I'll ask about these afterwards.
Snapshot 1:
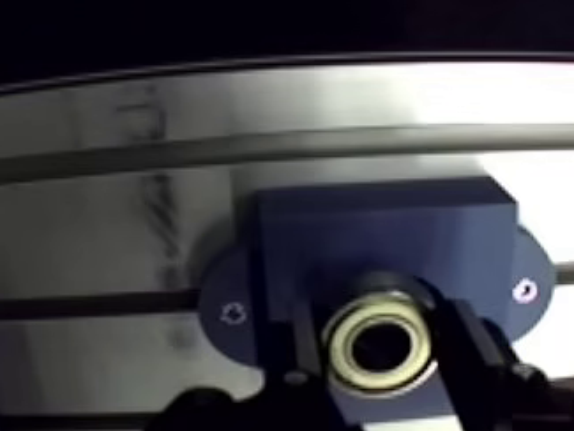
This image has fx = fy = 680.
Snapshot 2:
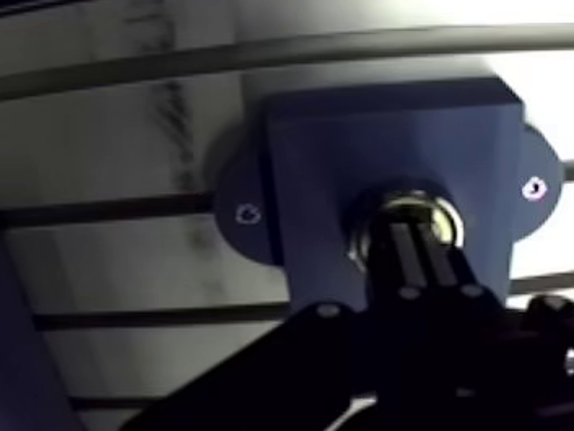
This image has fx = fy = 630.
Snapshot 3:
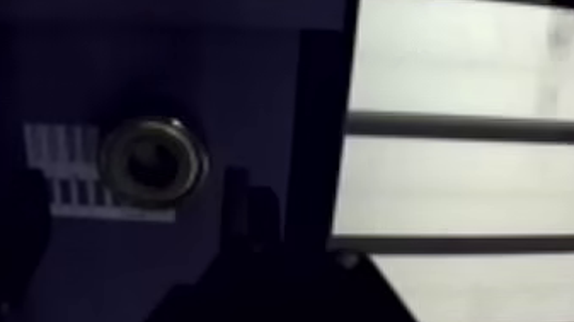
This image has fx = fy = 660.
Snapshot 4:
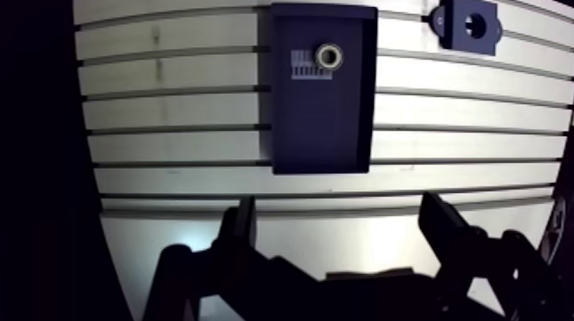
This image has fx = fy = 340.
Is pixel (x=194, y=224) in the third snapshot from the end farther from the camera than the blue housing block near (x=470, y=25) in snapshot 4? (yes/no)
no
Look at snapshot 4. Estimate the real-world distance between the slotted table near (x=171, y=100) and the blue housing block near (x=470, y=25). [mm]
418 mm
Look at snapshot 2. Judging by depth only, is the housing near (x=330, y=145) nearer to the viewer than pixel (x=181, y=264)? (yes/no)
yes
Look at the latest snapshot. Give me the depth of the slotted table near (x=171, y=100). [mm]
420 mm
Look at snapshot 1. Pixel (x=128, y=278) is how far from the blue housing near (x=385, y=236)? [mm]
85 mm
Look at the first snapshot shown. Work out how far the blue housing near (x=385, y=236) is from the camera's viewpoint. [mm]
190 mm
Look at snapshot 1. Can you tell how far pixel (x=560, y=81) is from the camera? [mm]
200 mm
